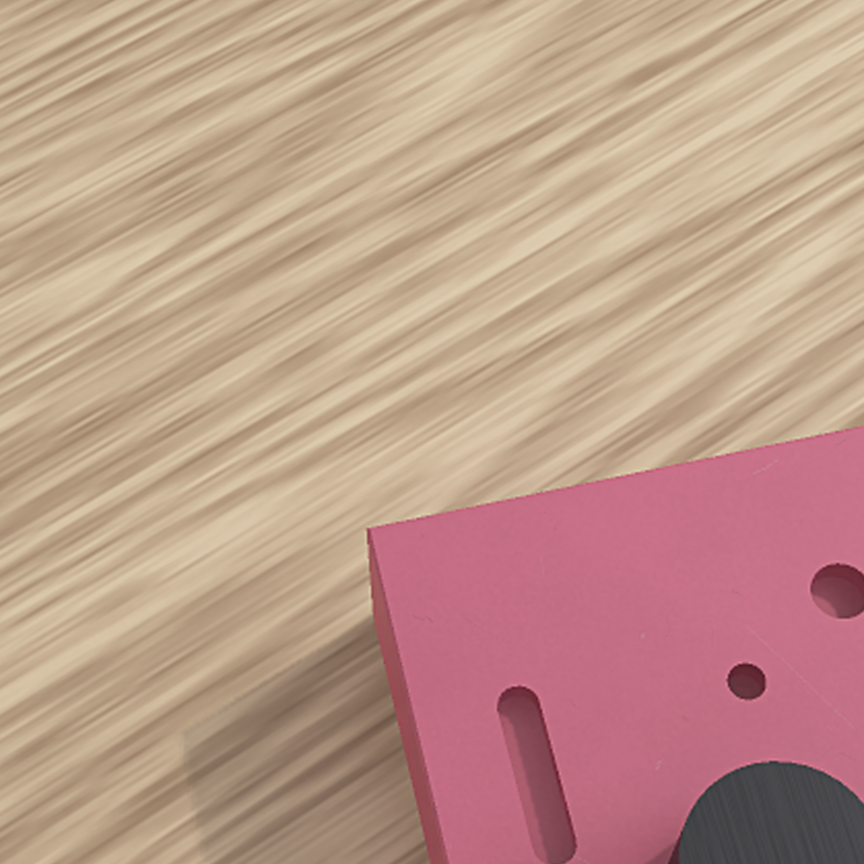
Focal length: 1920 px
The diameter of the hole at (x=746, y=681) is 6 mm.
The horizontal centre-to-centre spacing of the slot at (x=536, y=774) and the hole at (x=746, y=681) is 33 mm.
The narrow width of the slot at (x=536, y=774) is 6 mm.
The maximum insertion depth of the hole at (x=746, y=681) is 5 mm.
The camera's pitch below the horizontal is 62 deg.
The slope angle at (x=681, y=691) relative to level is 0 deg.
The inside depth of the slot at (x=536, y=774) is 4 mm.
